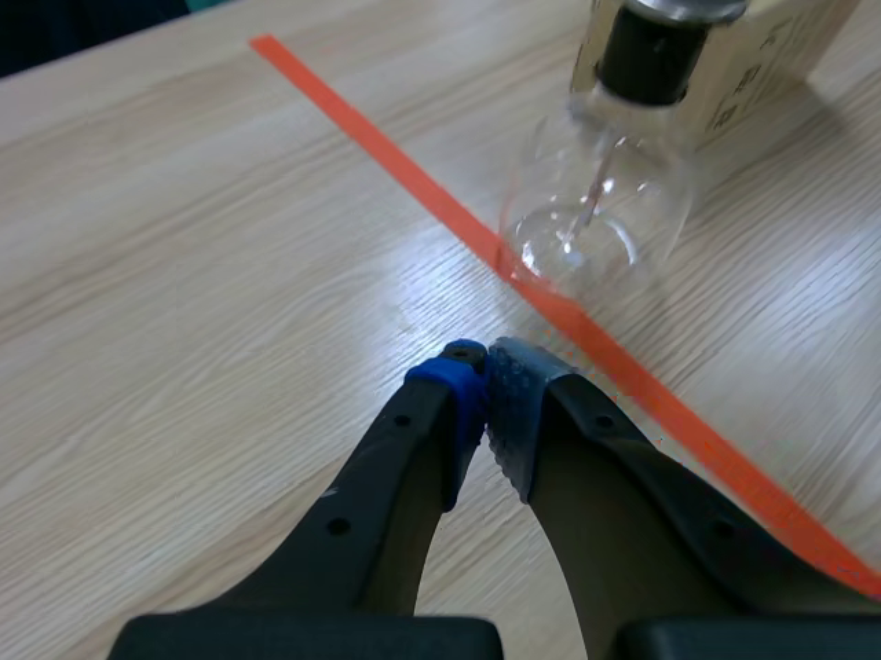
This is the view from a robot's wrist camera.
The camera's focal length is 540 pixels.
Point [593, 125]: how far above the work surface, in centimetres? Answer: Roughly 9.7 centimetres
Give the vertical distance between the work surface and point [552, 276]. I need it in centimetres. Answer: Roughly 1.9 centimetres
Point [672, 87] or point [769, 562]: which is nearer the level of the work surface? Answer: Point [672, 87]
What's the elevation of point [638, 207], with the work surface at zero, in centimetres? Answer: Roughly 6.3 centimetres
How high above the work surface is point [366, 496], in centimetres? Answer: Roughly 18.2 centimetres
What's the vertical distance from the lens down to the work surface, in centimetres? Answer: Roughly 25.2 centimetres
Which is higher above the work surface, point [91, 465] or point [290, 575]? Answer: Point [290, 575]
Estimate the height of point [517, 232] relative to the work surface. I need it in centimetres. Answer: Roughly 3.5 centimetres
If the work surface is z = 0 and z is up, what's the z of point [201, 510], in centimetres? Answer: Roughly 0.0 centimetres
